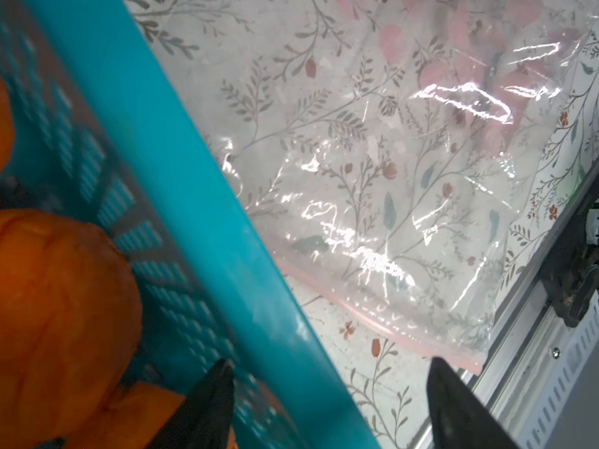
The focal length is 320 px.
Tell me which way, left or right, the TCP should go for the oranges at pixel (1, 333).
left
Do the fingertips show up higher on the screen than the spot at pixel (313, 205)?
no
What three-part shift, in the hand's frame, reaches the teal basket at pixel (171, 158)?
left: 1.4 inches / up: 2.5 inches / forward: 0.1 inches
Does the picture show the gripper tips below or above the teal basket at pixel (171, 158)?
below
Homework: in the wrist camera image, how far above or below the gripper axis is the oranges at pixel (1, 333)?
up: 0.5 inches
